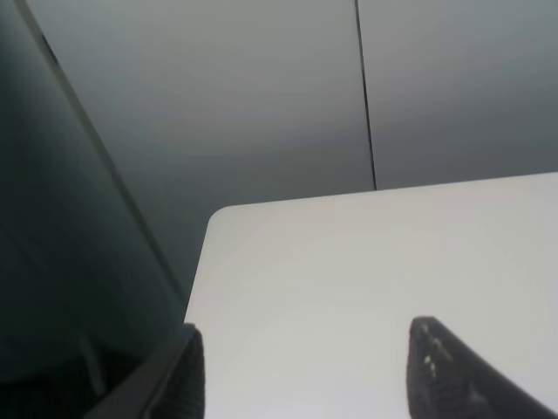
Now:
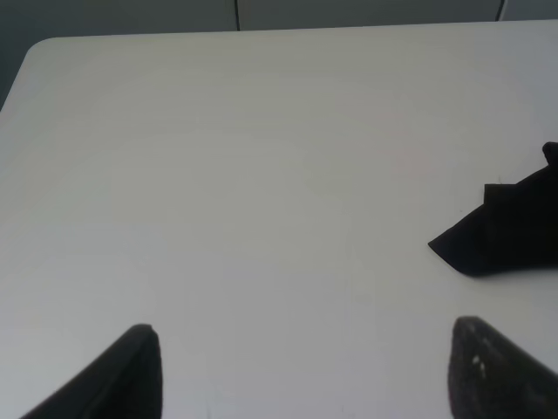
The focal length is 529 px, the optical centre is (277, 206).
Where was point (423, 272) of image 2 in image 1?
out of view
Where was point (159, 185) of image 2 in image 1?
[326, 354]
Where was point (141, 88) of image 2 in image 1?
[301, 256]
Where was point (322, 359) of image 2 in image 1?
out of view
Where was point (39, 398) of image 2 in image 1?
out of view
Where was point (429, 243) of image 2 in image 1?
out of view
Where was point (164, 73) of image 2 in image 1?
[318, 240]
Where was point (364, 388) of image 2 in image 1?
out of view
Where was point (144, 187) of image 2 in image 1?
[314, 356]
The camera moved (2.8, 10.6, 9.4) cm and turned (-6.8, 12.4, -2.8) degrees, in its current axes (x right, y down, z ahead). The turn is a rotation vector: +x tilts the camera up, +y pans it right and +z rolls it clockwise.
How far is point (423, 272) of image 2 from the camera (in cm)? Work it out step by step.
In image 1: out of view, so can't triangulate
Estimated depth ≈ 41.6 cm
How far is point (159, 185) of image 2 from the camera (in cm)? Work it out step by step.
In image 1: (326, 354)
Lens distortion: small
Without the rotation = (326, 354) rotated by (6.8, -12.4, 2.8) degrees = (206, 288)
Disparity in y = 288 - 185 = 103 px
Pixels from centre = 288 - 206 = 82 px
Depth = (focal length · move down - pixels from centre · move ahead) / disparity = (529 · 10.6 - 82 · 9.4) / 103 = (5607.4 - 770.8) / 103 = 4836.6 / 103 = 47.0 cm
